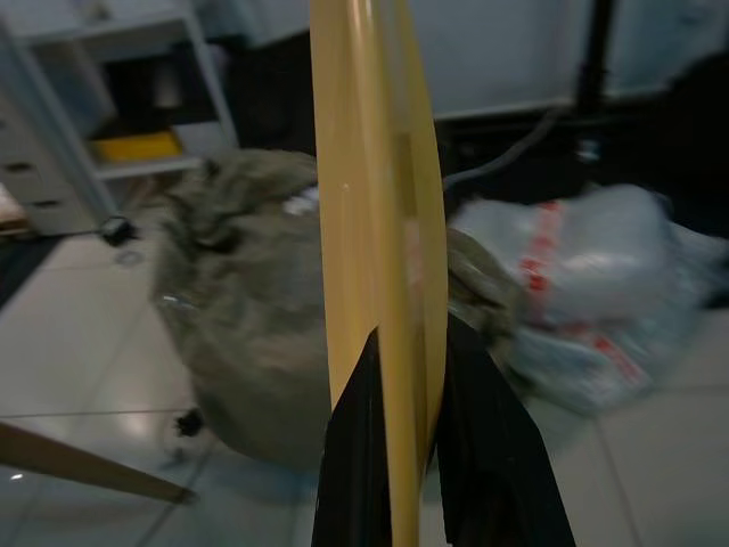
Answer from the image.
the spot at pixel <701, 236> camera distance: 0.980 m.
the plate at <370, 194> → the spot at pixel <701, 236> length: 1.163 m.
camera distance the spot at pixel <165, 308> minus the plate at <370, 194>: 0.588 m.
